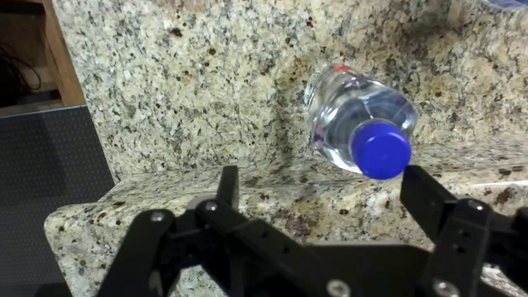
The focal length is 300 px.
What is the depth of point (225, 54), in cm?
32.7
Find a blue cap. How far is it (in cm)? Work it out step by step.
Location: (381, 150)
Endpoints: (359, 127), (400, 173)
Size in the image = √((400 - 359)² + (173 - 127)²) = 62 px
Real size ≈ 3.3 cm
Depth = focal length × real size / size in the image = 300 × 3.3 / 62 = 16.0 cm
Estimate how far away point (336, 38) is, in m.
0.312
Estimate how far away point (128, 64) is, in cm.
34.0
